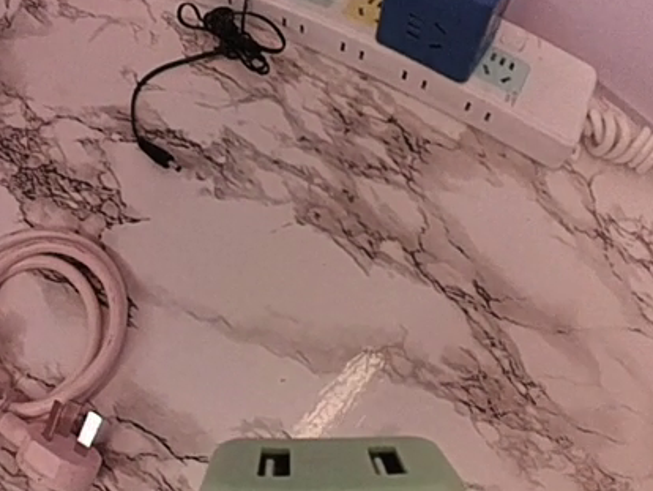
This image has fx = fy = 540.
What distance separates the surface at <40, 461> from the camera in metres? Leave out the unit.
0.188

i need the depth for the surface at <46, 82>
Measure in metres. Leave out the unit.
0.312

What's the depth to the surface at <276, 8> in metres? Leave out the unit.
0.317

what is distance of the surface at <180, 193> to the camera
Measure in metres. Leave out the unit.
0.285

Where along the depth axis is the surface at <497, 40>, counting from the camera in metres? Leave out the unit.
0.318

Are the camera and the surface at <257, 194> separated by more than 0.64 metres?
nope

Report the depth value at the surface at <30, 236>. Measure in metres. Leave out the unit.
0.260

